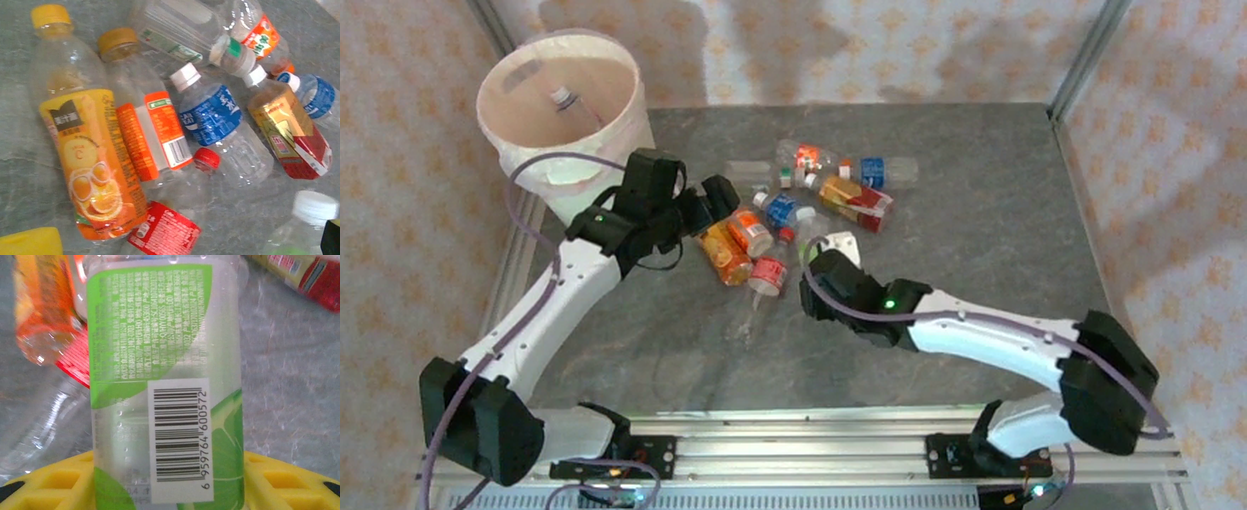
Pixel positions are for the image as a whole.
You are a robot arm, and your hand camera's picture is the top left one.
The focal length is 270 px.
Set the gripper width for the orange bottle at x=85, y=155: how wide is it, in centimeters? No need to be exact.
6

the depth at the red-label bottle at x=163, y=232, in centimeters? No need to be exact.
24

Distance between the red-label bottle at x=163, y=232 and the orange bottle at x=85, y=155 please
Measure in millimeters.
100

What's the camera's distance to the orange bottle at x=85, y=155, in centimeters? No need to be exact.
21

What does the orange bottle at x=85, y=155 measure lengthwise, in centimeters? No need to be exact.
20

